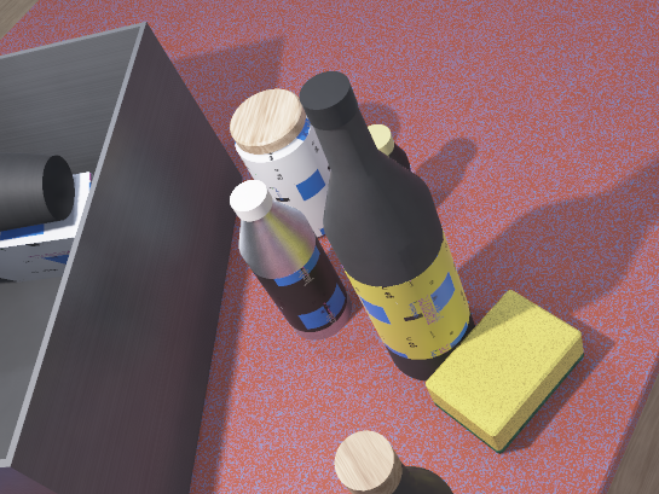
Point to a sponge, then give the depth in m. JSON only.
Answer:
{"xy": [506, 370], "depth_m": 0.599}

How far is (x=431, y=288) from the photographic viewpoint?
21.76 inches

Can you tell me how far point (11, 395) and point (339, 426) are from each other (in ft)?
1.138

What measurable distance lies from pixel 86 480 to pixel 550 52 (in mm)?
609

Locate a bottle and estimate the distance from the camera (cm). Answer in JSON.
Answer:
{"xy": [386, 234], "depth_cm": 50.1}

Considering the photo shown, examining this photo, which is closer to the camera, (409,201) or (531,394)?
(409,201)

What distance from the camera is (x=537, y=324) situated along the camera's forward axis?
2.008ft

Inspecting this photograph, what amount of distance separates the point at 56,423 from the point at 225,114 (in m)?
0.504

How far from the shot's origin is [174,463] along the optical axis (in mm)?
646

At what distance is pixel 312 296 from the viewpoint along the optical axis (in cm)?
65.8

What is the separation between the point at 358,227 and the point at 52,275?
471 mm

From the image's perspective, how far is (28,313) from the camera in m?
0.837

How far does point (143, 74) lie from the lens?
0.672 m

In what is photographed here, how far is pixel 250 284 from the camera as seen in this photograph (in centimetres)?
77.0

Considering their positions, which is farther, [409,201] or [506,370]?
[506,370]

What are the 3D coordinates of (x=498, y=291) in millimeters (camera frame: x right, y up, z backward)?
(146, -38, -682)

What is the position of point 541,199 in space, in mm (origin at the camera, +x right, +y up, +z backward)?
(193, 43, -723)

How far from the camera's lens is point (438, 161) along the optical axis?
2.580ft
